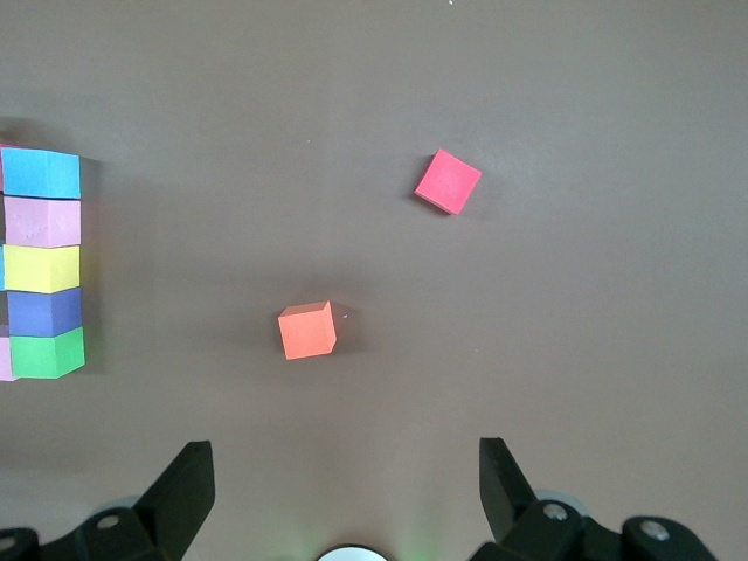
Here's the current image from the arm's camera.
Operator: Camera's view: is rightward or leftward the way to push the pink cube near x=448, y=184 so it ends up touching the blue cube near x=37, y=314?
Robot: Leftward.
Operator: Starting above the pink cube near x=448, y=184, does the gripper need to move right in the image to reach the blue cube near x=37, y=314?
Robot: No.
